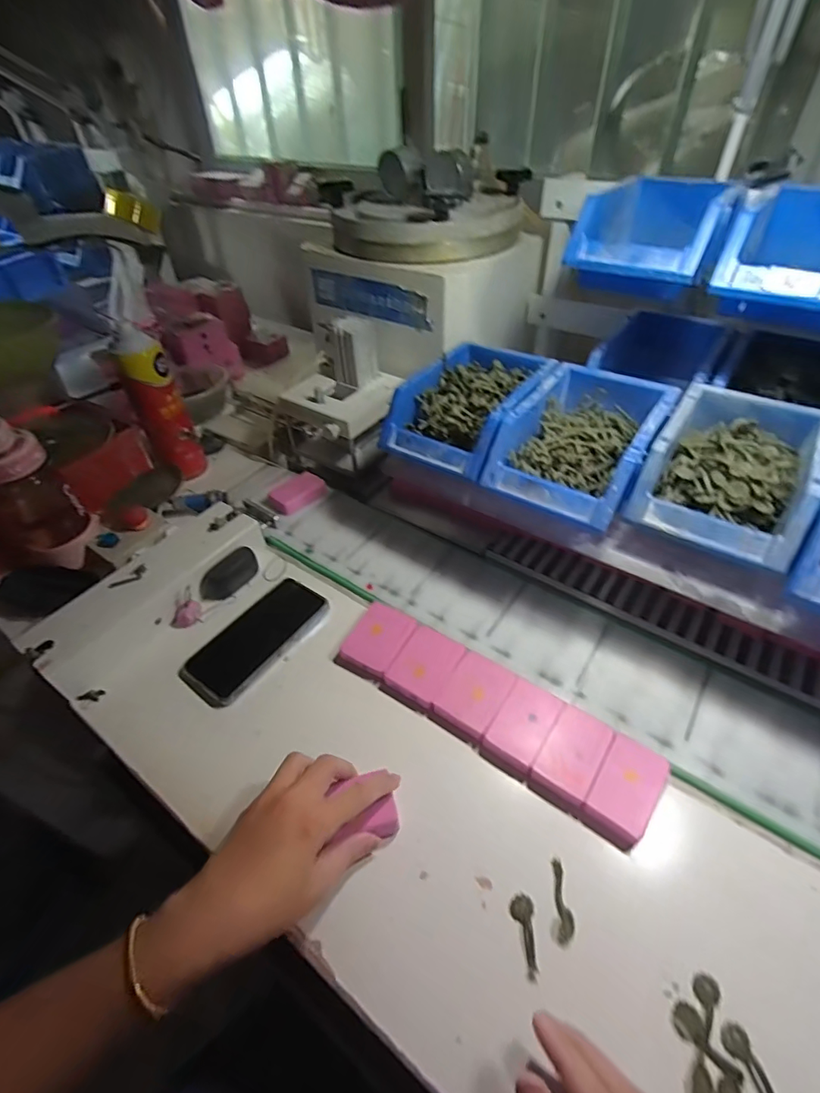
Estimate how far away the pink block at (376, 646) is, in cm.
49.6
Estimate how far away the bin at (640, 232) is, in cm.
51.2
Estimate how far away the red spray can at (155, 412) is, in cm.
65.7
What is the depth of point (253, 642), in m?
0.50
